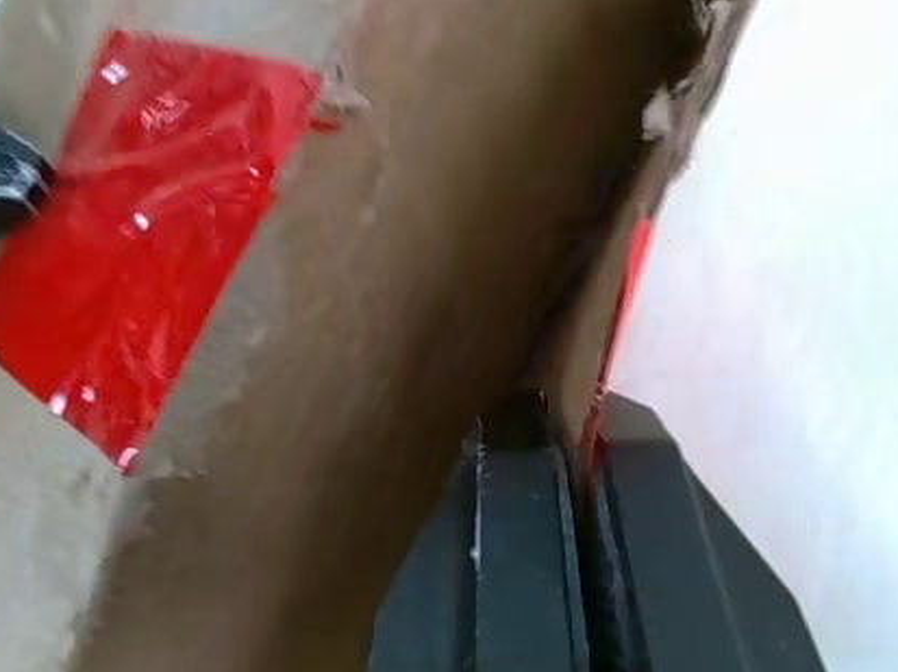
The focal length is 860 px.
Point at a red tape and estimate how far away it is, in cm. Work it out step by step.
Location: (96, 299)
Endpoints: (41, 400), (225, 52)
Size in pixels = √((225 − 41)² + (400 − 52)²) = 394 px
Real size ≈ 4.3 cm
Distance = focal length × real size ÷ size in pixels = 860 × 4.3 ÷ 394 = 9.4 cm
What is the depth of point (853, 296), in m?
0.122
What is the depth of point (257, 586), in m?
0.089
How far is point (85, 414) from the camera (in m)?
0.088
